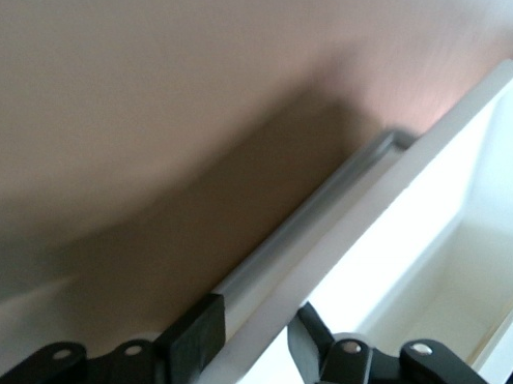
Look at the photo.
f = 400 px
To grasp the tray at (485, 167), the jaws have to slide right.
Moving straight along its axis, the tool tip reaches the level of the tray at (485, 167) after 11.0 cm.
